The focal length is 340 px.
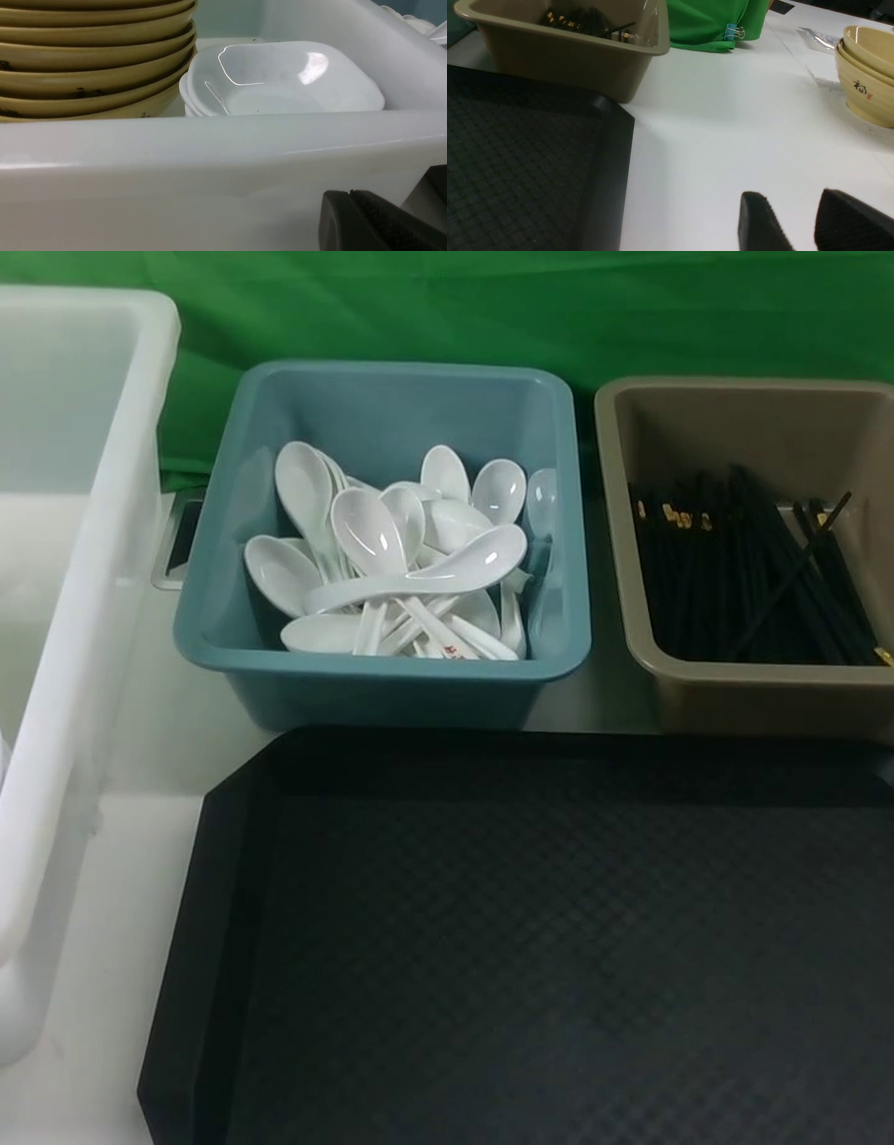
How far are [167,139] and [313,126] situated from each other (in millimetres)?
61

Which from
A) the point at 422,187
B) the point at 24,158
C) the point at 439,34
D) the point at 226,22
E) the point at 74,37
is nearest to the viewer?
the point at 24,158

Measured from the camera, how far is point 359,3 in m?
0.273

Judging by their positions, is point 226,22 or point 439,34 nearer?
point 439,34

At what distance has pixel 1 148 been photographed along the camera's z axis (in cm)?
12.1

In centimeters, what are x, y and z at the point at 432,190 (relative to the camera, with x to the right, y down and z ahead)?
(19.1, 6.0, 31.2)

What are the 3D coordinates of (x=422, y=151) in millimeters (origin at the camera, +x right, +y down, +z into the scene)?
(84, 11, 144)

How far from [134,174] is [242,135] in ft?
0.144

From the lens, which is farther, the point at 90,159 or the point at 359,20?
the point at 359,20

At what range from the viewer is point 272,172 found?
0.435ft

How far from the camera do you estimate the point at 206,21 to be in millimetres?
575

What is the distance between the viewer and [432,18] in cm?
52.7

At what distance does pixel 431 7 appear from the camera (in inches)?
21.02

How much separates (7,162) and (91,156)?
0.089 feet

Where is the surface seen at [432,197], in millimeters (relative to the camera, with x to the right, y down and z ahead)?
(186, 64, 306)

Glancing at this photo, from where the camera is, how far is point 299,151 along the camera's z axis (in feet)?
0.433

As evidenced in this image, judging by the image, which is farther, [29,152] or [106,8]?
[106,8]

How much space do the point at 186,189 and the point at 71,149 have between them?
0.045 metres

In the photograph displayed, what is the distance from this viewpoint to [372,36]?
0.248m

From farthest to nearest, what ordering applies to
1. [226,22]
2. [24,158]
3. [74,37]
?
1. [226,22]
2. [74,37]
3. [24,158]

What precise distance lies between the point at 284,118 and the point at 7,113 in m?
0.202

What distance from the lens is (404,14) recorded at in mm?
555

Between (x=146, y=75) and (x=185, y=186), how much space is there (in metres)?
0.157
